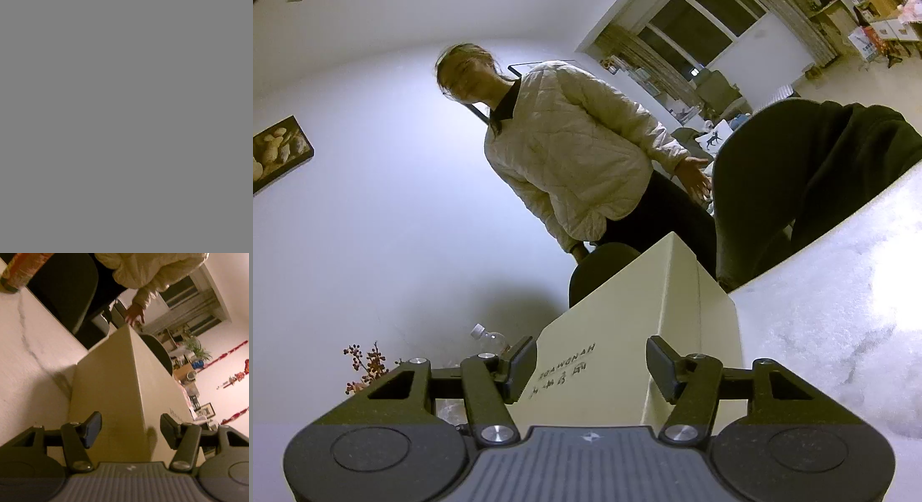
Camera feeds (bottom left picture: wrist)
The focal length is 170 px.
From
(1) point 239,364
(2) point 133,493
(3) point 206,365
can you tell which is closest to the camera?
(2) point 133,493

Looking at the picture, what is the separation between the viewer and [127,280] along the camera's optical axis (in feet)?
2.029

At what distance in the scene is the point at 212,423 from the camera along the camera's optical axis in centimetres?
183.3

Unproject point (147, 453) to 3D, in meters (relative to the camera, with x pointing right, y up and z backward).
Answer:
(0.016, -0.055, -0.114)

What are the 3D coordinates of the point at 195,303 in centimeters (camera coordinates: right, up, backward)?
(191.1, 200.9, -397.3)

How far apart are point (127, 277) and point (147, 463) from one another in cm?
70.6

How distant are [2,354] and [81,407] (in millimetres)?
125

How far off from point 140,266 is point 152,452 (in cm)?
67.8

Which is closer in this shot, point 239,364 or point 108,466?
point 108,466

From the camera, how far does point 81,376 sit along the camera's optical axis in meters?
0.253

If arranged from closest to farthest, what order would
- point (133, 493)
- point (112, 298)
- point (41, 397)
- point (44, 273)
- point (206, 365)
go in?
point (133, 493)
point (41, 397)
point (44, 273)
point (112, 298)
point (206, 365)

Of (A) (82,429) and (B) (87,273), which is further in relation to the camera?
(B) (87,273)

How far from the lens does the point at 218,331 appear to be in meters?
3.236

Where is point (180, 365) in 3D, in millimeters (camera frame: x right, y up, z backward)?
(1064, 232, -3120)

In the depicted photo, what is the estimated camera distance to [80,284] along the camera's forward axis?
0.556 meters

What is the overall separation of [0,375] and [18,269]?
176 millimetres

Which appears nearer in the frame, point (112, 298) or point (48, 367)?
point (48, 367)

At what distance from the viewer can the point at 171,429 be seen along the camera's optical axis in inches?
4.16

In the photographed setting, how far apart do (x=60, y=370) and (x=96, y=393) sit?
3.82 inches

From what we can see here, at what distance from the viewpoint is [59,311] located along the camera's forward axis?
52.0 centimetres

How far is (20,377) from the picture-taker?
0.606 ft

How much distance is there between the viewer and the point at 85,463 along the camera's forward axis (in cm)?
6.3

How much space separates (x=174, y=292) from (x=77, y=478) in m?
4.829
